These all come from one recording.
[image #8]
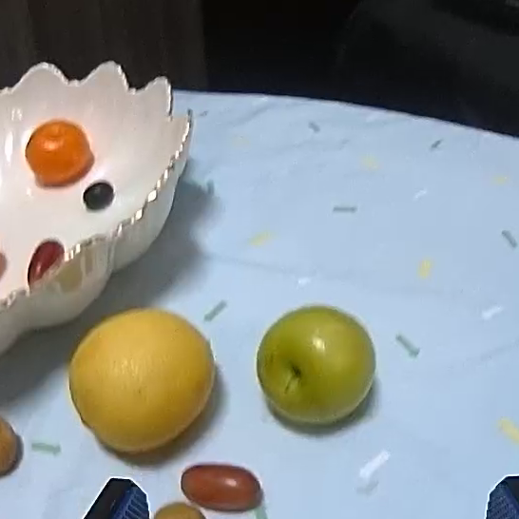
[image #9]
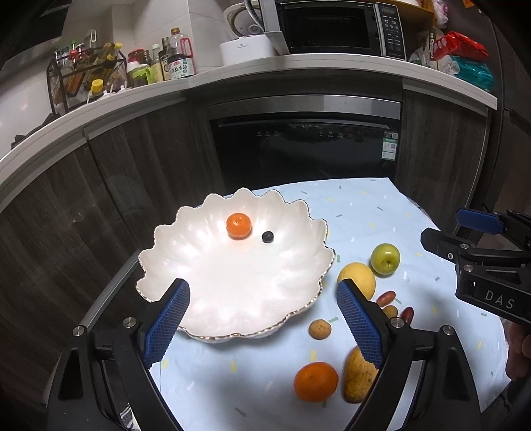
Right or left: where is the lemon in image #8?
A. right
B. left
B

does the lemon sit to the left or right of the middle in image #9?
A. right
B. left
A

